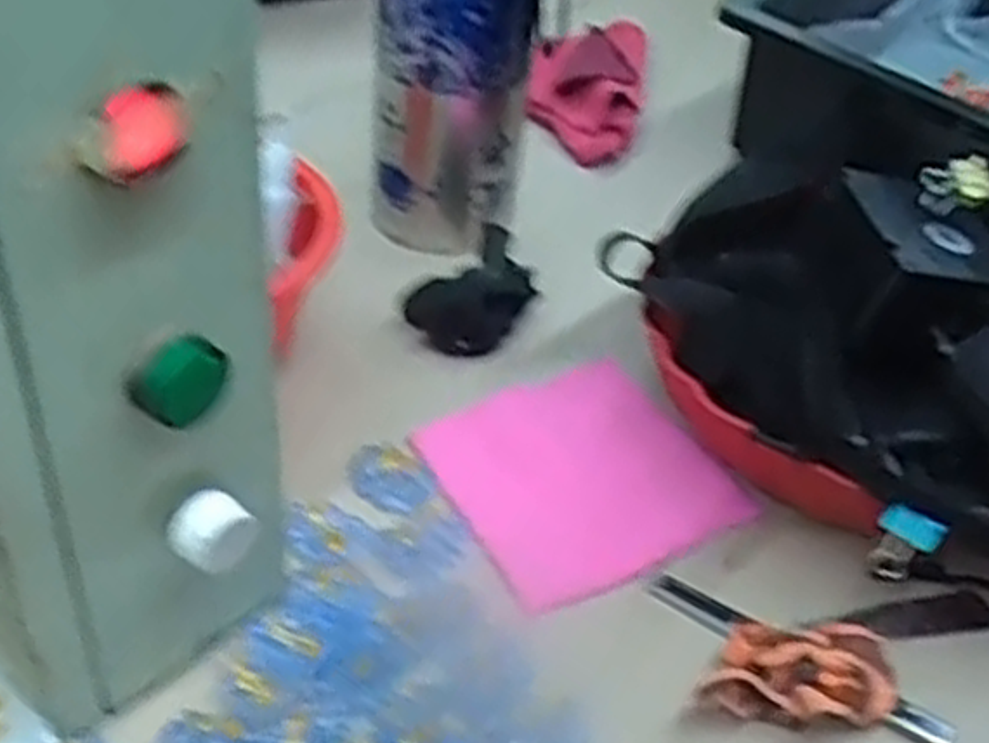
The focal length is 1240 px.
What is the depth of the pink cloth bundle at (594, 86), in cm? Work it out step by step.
Endpoints: (589, 26), (589, 169)
True size ≈ 9.2 cm
Size in the image = 169 - 26 = 143 px
Distance from the camera = focal length * true size / size in the image = 1240 * 9.2 / 143 = 79.8 cm
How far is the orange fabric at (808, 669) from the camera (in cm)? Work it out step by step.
Endpoints: (692, 691), (899, 694)
True size ≈ 7.8 cm
Size in the image = sqrt((899 - 692)^2 + (694 - 691)^2) = 207 px
Distance from the camera = focal length * true size / size in the image = 1240 * 7.8 / 207 = 46.7 cm
